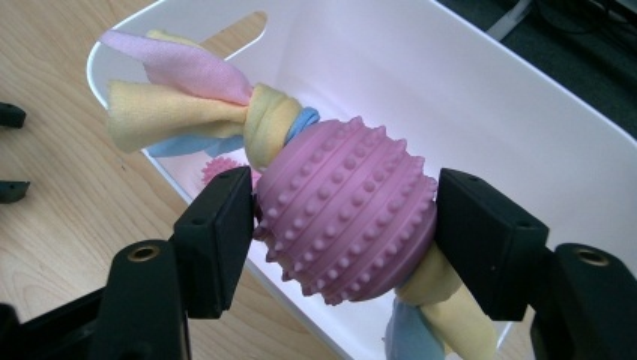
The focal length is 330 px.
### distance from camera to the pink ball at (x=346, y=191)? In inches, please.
About 3.4 in

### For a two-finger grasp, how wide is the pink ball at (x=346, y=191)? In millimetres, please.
About 49 mm

